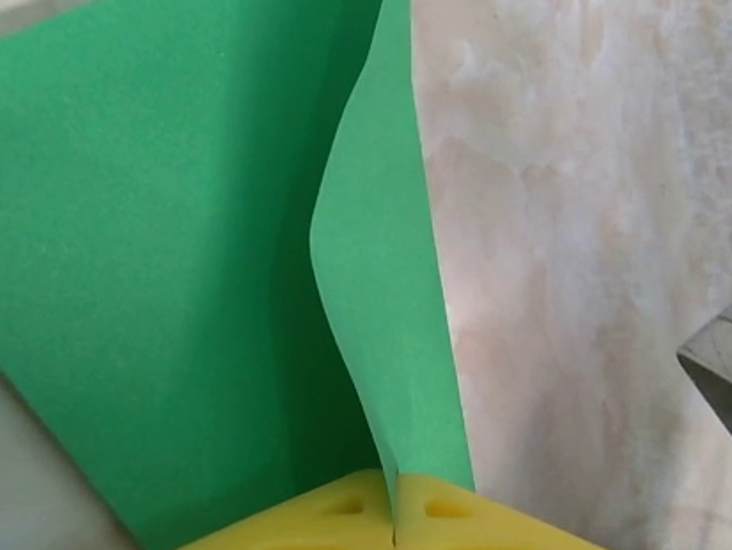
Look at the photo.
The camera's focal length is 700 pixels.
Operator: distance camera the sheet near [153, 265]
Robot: 3.2 in
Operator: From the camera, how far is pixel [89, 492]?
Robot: 3.0 in
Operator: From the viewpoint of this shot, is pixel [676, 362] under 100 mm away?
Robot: No
